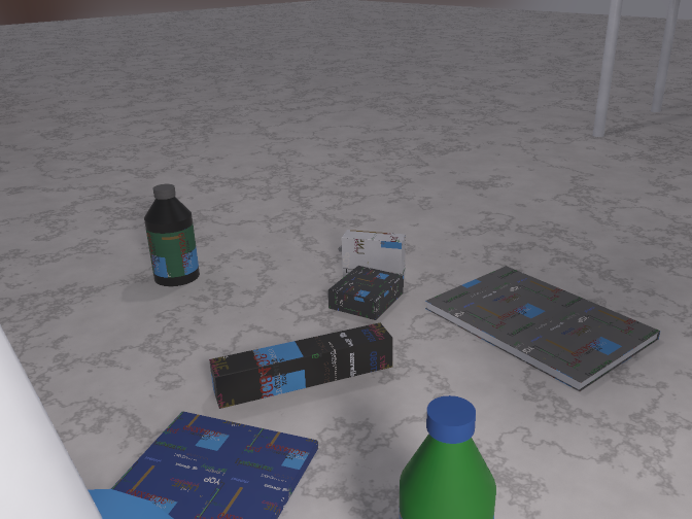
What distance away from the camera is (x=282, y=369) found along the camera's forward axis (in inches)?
28.91

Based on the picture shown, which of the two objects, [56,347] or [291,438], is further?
[56,347]

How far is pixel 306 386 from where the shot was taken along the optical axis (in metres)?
0.76

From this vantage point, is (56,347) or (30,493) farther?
(56,347)

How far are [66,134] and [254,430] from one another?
1.43m

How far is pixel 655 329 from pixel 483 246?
336 mm

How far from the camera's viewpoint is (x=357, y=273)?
3.119ft

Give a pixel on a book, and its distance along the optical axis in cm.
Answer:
[544, 325], 83.8 cm

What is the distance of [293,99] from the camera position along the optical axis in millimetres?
2207

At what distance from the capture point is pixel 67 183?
4.749ft

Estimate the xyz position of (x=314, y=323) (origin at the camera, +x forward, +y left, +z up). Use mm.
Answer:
(885, 41, -86)

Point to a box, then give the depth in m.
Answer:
[366, 292], 0.896 m

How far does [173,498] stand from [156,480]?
32 mm

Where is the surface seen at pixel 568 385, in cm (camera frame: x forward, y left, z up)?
(74.3, -25.3, -14.3)

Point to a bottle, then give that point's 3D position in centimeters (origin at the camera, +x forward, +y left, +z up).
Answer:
(171,239), at (96.4, 25.0, 2.9)

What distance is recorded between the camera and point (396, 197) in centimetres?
132.5

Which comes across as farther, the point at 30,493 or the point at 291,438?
the point at 291,438

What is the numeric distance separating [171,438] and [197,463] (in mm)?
51

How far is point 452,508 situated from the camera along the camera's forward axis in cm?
40.2

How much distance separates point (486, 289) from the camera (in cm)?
93.1
